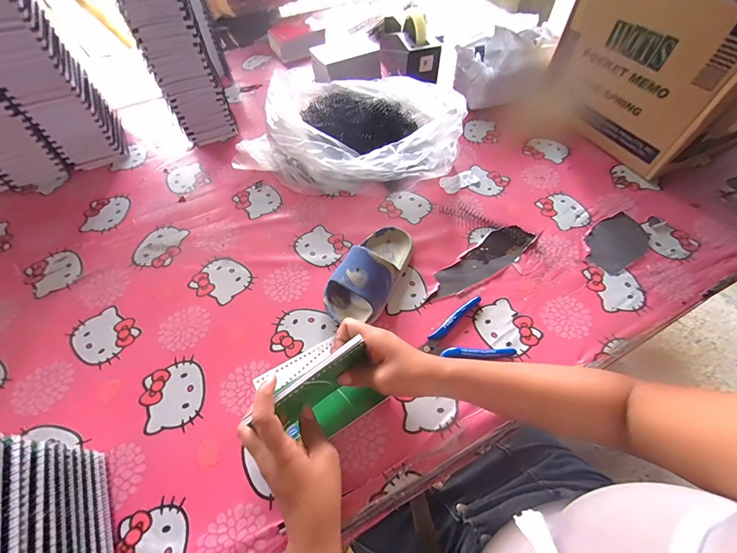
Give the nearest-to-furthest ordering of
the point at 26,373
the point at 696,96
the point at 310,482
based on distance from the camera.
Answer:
the point at 310,482, the point at 26,373, the point at 696,96

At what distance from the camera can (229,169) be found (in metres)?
0.627

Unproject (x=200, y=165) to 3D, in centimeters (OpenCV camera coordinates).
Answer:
(-32.3, -21.3, 63.6)

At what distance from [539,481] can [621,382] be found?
20.6 cm

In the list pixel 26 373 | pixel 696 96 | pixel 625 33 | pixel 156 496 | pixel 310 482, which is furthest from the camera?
pixel 625 33

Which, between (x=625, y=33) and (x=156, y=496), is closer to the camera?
(x=156, y=496)

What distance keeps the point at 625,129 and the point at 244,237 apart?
0.704 metres

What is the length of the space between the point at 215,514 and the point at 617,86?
85.4 cm

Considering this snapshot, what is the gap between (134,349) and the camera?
437 millimetres

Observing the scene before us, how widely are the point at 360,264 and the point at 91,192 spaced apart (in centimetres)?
53.9

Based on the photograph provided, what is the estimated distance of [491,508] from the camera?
398mm

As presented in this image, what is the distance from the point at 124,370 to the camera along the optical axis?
1.380ft

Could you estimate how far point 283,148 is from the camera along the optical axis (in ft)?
1.853

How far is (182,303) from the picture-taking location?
473 mm

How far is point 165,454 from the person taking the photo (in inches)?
14.48

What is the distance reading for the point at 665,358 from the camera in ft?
4.316

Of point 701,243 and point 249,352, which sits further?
point 701,243

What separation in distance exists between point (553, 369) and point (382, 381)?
0.181 m

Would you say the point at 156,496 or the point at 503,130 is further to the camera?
the point at 503,130

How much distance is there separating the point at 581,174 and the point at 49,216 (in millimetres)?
944

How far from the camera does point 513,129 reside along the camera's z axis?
2.225ft

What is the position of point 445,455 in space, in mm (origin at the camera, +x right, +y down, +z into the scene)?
(83, 195, 358)

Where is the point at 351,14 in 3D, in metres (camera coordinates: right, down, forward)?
(-0.052, -0.798, 1.005)
